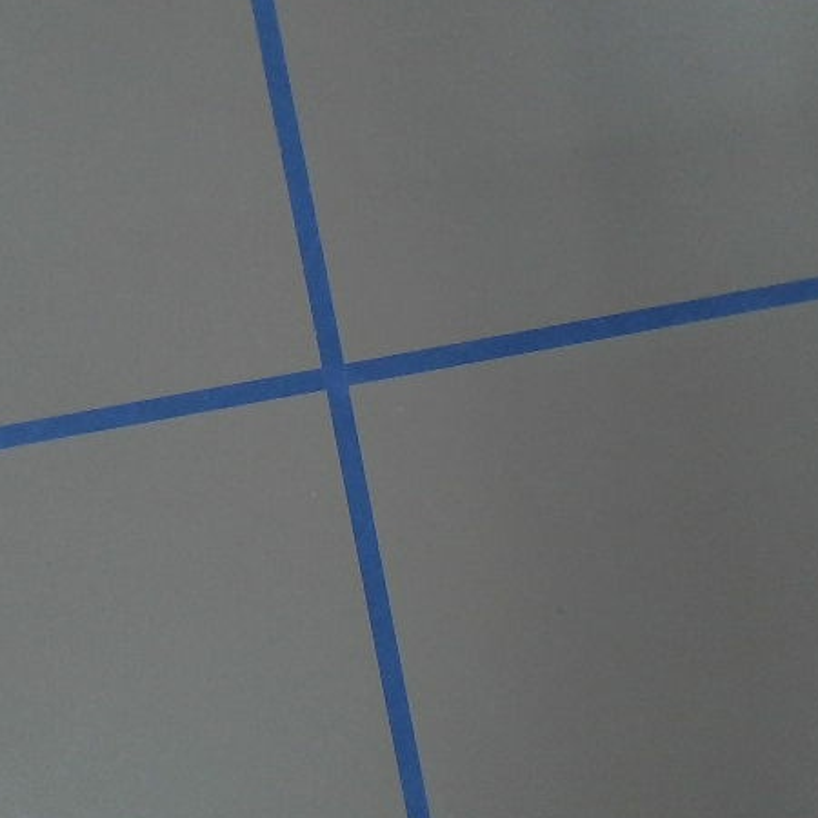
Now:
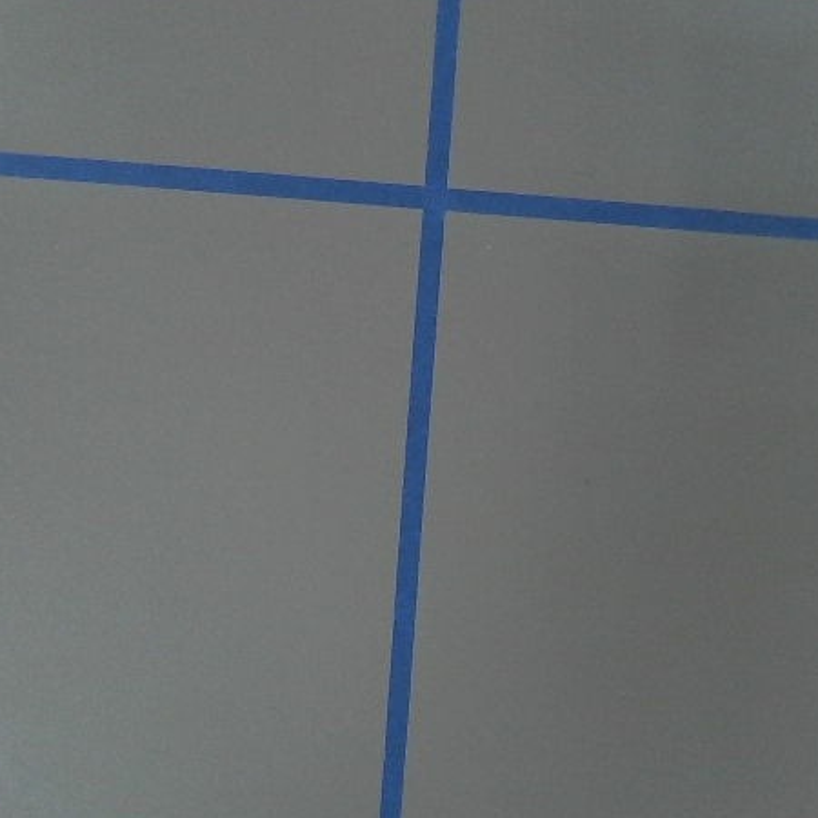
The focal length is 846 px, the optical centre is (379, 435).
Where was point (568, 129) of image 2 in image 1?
[448, 276]
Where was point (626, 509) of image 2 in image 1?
[610, 633]
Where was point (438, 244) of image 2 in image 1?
[351, 419]
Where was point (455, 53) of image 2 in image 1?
[319, 233]
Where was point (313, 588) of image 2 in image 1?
[314, 792]
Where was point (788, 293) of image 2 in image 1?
[713, 375]
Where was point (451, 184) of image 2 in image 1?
[347, 360]
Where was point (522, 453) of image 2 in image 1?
[489, 603]
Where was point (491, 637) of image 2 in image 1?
[508, 797]
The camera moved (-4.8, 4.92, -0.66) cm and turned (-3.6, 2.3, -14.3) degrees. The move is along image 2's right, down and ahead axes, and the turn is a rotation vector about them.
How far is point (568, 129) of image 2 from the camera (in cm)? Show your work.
In image 1: (448, 276)
Lens distortion: small
Corrected for the turn = (448, 276) rotated by (3.6, -2.3, 14.3) degrees = (459, 240)
Parallax in y = 240 − 129 = 111 px
Pixels from centre = 240 − 435 = -195 px
Depth = (focal length × move down − pixels from centre × move ahead) ÷ parallax = (846 × 4.92 − (-195) × (-0.66)) ÷ 111 = (4162.32 − 128.7) ÷ 111 = 4033.62 ÷ 111 = 36.3 cm
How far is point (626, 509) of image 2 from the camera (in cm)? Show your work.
In image 1: (610, 633)
Lens distortion: small
Corrected for the turn = (610, 633) rotated by (3.6, -2.3, 14.3) degrees = (523, 622)
Parallax in y = 622 − 509 = 113 px
Pixels from centre = 622 − 435 = 187 px
Depth = (focal length × move down − pixels from centre × move ahead) ÷ parallax = (846 × 4.92 − 187 × (-0.66)) ÷ 113 = (4162.32 − (-123.42)) ÷ 113 = 4285.74 ÷ 113 = 37.9 cm
